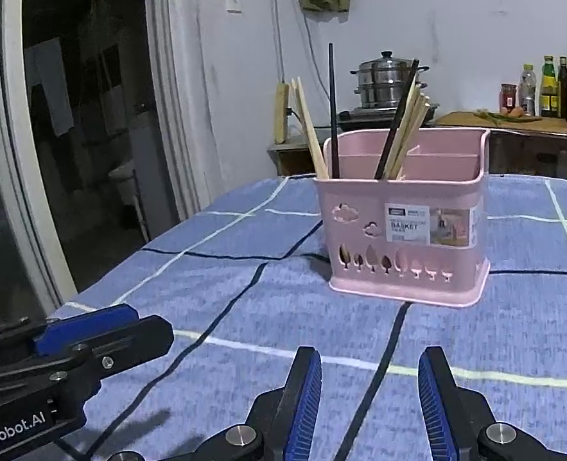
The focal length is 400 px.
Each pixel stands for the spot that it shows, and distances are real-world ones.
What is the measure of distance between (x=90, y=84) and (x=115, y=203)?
1064 millimetres

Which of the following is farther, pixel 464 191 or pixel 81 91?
pixel 81 91

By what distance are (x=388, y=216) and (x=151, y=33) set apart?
4.501ft

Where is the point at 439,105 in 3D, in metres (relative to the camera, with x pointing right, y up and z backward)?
(0.659, 0.561, -1.577)

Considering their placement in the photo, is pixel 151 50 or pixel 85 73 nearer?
pixel 151 50

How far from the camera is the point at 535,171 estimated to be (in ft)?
4.289

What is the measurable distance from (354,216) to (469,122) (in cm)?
103.8

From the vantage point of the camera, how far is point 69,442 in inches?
9.35

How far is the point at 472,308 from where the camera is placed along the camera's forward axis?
0.296 metres

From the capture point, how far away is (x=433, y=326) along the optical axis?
291 millimetres

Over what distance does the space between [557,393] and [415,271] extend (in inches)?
6.42

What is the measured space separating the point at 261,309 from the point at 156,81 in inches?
50.48

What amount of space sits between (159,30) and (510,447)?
1.525 m

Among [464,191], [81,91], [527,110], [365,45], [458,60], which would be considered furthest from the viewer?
[81,91]

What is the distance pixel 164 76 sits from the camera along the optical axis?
4.351ft

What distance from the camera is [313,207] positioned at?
0.624 m

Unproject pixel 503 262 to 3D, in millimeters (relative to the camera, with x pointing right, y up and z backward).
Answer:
(223, -31, -357)

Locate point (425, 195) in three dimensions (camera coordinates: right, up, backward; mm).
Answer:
(110, 28, -294)

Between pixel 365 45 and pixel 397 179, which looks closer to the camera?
pixel 397 179

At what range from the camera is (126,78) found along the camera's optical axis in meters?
2.808

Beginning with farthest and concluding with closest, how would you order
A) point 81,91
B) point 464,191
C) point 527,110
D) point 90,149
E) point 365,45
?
point 90,149 → point 81,91 → point 365,45 → point 527,110 → point 464,191

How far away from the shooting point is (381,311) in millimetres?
323

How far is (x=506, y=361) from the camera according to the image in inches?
9.06
